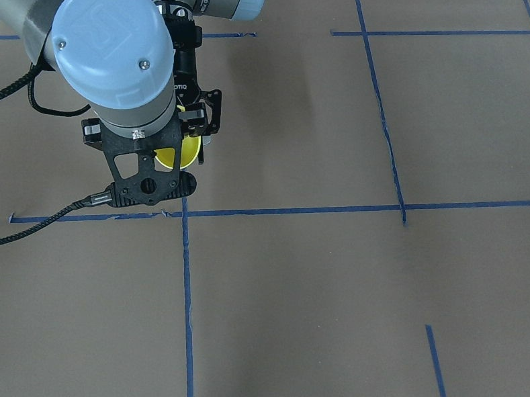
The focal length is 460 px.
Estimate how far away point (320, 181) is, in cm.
87.9
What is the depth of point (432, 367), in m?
0.749
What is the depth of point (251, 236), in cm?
82.2
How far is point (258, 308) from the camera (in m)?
0.775
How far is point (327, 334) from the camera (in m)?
0.760
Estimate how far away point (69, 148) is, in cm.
88.0
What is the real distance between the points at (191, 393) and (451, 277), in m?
0.485
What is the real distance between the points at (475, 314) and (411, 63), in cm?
51.5
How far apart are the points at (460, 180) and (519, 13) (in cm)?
47.9
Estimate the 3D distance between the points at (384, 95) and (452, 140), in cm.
15.8
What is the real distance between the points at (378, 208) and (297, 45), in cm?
39.0
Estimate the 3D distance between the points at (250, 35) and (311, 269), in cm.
51.0
